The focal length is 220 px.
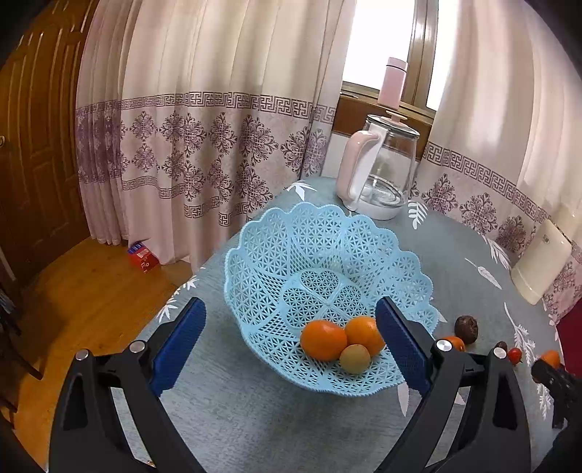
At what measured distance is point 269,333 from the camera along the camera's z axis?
0.598ft

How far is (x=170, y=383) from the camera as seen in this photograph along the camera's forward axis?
0.065 meters

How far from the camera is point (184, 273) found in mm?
1061

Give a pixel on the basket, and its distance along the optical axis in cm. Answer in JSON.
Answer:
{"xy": [275, 255], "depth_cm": 25.2}

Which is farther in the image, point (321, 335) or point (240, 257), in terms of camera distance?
point (240, 257)

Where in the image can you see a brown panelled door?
[32, 152]

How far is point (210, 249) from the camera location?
0.899 meters

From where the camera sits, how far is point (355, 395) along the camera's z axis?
11.7 cm

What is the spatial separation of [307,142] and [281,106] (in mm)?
127

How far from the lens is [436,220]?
1.511 feet

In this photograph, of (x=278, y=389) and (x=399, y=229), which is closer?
(x=278, y=389)

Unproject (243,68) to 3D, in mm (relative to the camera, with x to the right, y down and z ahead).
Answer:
(-129, -483, 493)

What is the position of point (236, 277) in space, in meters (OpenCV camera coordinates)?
(-0.047, 0.034, 0.193)

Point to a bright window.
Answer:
(378,40)

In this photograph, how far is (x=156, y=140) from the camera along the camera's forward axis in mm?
732

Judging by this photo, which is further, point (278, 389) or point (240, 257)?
point (240, 257)

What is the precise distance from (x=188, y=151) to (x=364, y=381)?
746 mm

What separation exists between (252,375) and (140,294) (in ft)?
3.623

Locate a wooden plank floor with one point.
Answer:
(91, 290)

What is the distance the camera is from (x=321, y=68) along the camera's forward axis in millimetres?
471

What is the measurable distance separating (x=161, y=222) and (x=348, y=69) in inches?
40.88
